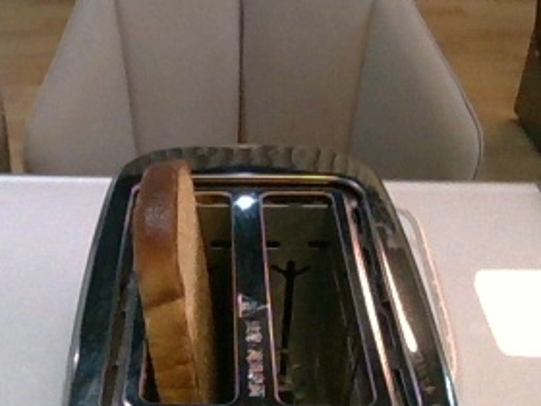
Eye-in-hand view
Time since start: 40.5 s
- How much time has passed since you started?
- 40.5 seconds
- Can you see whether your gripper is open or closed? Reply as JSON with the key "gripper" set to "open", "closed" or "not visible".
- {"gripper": "not visible"}
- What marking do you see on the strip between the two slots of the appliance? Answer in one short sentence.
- There is a triangular warning symbol with some lettering below it.
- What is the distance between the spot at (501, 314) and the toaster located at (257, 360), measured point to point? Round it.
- 38 cm
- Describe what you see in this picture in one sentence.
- A shiny toaster with a slice of bread in its left slot sits on a white table, with a light-coloured chair behind it.
